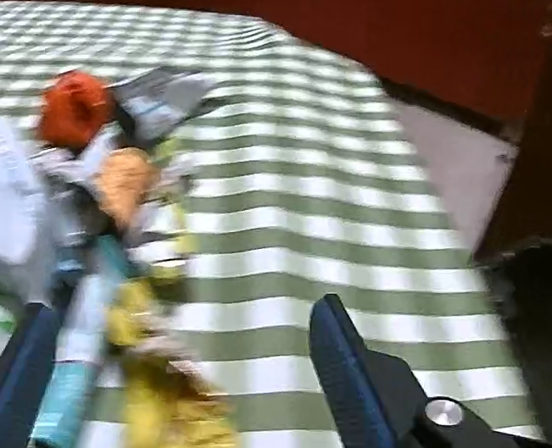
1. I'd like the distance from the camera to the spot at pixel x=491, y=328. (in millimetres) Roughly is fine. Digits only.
210
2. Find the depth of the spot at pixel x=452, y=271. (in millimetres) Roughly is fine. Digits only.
236
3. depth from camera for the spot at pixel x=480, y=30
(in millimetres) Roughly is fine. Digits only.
1550
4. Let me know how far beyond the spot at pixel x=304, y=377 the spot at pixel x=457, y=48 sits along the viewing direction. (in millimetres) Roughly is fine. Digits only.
1449
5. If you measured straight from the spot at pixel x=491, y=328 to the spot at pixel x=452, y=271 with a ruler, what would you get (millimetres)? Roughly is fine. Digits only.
36
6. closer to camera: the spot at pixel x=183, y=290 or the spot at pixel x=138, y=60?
spot at pixel x=183, y=290
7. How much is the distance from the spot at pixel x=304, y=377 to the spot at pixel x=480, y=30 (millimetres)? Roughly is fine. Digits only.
1676
